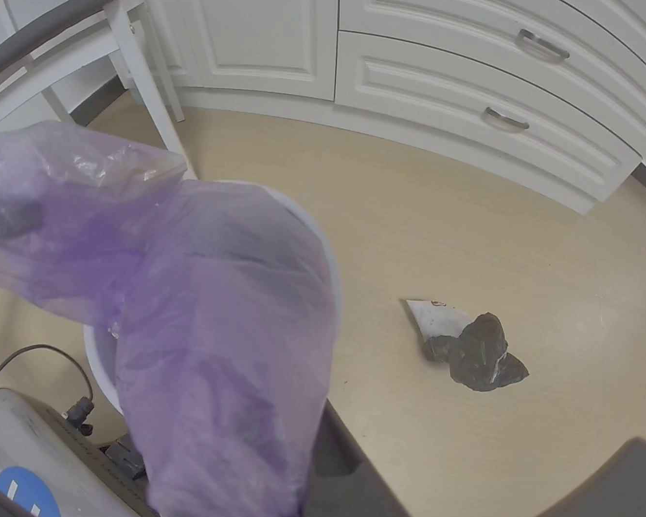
- What's the range from the camera to the point at column 224, row 57?
A: 38 inches B: 20 inches
- B
- Estimate the camera's range to the point at column 116, row 120.
A: 15 inches B: 5 inches C: 9 inches D: 26 inches
- D
- Would you say the point at column 385, row 268 or the point at column 469, row 197 is farther from the camera?
A: the point at column 385, row 268 B: the point at column 469, row 197
- B
- I'd like to know how much farther the point at column 426, row 156 is than the point at column 266, row 56 from where the camera is.
A: 7 inches B: 5 inches
- B
- Estimate how far from the lens the point at column 466, row 410 is.
A: 7 inches B: 14 inches
- B
- What's the as-the-crow-flies distance from the point at column 466, row 410 to the point at column 116, row 120?
A: 277 inches B: 90 inches C: 158 inches D: 51 inches
- D
